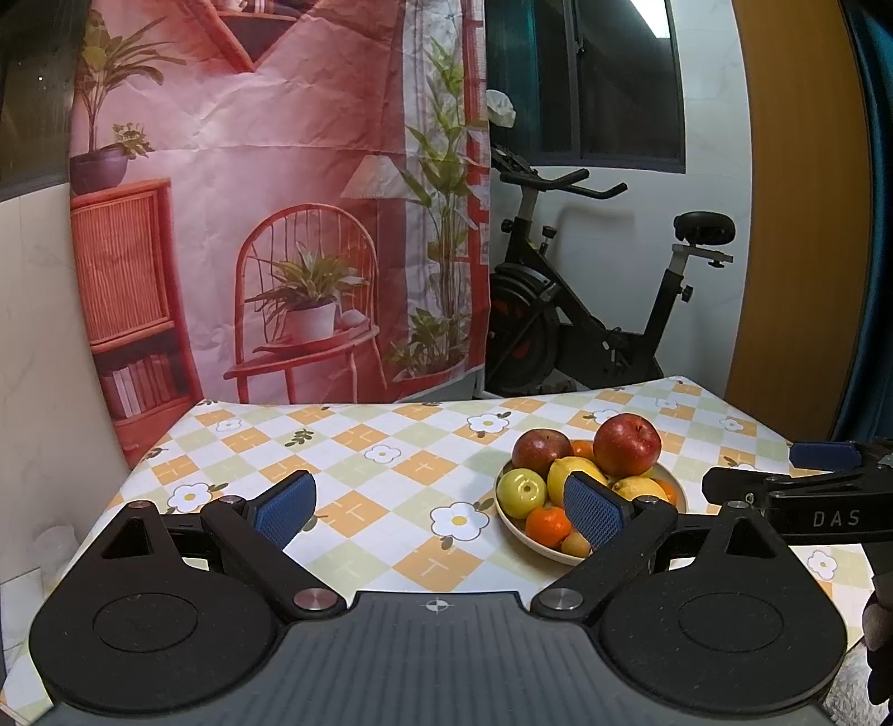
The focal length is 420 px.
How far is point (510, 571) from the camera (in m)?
0.320
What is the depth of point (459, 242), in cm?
130.3
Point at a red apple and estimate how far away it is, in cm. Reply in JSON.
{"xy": [628, 442], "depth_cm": 33.5}
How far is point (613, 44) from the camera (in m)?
1.226
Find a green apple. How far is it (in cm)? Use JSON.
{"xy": [522, 487], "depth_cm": 36.0}
